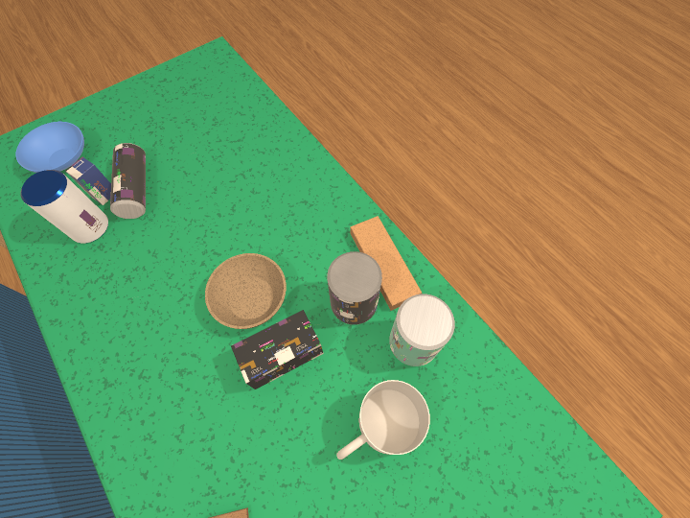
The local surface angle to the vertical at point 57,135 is 48°.
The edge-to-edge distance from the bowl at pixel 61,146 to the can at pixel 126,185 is 6.1cm.
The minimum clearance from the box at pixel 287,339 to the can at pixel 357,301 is 4.2cm.
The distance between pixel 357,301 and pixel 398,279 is 12.3cm.
